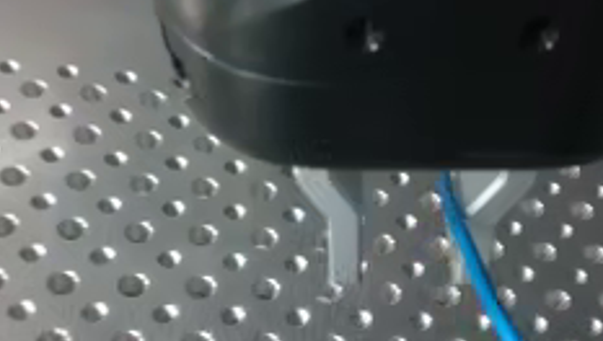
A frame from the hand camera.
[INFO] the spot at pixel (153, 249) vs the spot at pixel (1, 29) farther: the spot at pixel (1, 29)
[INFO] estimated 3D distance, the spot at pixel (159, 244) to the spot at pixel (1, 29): 11.2 cm
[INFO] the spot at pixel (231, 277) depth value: 24.7 cm
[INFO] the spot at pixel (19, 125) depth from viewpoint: 27.6 cm
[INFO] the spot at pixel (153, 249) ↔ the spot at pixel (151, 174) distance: 3.1 cm
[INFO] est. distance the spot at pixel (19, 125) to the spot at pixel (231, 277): 9.3 cm
